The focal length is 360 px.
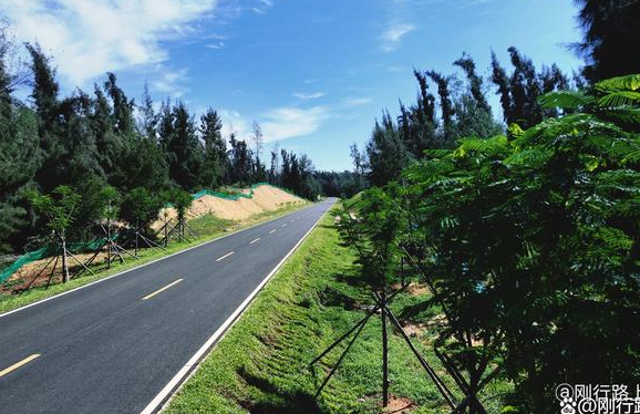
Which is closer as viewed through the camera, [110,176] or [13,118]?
[13,118]

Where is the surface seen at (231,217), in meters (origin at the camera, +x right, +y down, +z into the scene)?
(-10.87, 1.28, 44.55)

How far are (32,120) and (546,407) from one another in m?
31.3

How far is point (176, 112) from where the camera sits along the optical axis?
160 feet

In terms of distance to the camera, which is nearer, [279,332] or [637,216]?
[637,216]

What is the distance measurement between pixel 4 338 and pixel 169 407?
6.05 meters

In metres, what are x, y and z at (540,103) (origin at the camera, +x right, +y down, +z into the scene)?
(1.41, -0.66, 2.22)

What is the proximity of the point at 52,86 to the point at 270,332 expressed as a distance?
99.9ft

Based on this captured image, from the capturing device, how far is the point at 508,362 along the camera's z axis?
2892 millimetres

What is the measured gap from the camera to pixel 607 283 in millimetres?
2091

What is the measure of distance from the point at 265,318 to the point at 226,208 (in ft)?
123

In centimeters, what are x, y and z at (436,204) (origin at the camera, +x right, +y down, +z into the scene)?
(120, -3, 361)

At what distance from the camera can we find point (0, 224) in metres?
18.5

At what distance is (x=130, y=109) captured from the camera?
44.6m

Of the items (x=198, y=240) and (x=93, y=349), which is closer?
(x=93, y=349)

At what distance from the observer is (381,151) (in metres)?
47.5

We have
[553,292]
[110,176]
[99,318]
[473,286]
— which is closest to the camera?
[553,292]

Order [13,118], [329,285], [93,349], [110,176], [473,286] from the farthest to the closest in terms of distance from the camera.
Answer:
[110,176] > [13,118] > [329,285] > [93,349] > [473,286]

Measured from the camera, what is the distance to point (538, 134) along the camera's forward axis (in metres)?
2.45

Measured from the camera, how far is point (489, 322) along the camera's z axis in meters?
2.64

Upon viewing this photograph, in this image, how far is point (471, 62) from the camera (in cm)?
3988

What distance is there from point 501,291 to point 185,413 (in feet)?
17.6

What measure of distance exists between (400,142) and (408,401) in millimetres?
39557
